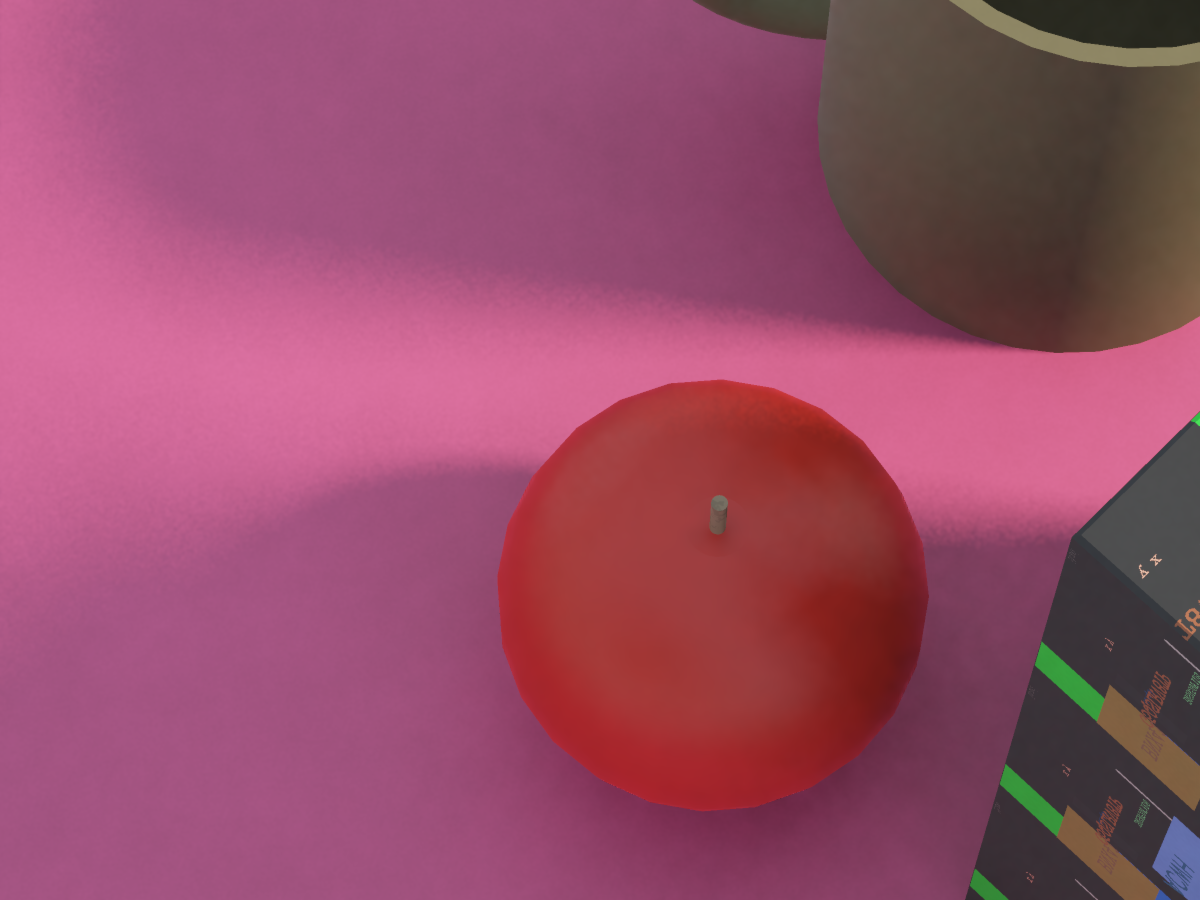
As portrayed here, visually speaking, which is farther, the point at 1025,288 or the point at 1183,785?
the point at 1025,288

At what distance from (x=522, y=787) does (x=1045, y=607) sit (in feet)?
0.301

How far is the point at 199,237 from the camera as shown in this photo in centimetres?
76.2

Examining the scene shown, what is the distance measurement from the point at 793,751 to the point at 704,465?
4.6 centimetres

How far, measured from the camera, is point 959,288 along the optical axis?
0.741 metres

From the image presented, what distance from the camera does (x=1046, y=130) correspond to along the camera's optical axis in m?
0.677

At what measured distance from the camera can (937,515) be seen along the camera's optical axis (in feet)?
2.440

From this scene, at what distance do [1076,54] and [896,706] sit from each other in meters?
0.111

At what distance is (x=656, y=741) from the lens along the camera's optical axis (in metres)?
0.681

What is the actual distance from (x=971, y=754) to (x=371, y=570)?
0.103 metres

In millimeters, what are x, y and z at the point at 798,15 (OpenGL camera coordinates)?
(33, 72, -745)

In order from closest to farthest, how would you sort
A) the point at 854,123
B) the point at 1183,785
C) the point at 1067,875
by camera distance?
the point at 1183,785 → the point at 1067,875 → the point at 854,123

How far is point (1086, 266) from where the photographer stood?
28.37 inches

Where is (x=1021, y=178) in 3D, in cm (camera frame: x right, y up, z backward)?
(6.6, 4.2, -69.5)

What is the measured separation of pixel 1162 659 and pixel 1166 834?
2.20 inches

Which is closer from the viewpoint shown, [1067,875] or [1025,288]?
[1067,875]

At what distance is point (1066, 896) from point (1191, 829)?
0.069 metres

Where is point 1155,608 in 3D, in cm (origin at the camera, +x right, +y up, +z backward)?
(6.9, -2.0, -55.4)

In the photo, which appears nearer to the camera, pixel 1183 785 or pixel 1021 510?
pixel 1183 785

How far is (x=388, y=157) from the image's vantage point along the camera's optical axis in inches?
30.21

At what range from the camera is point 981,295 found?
73.9cm

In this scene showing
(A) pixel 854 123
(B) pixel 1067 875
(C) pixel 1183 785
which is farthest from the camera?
(A) pixel 854 123

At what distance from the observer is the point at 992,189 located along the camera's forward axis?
70.2 centimetres
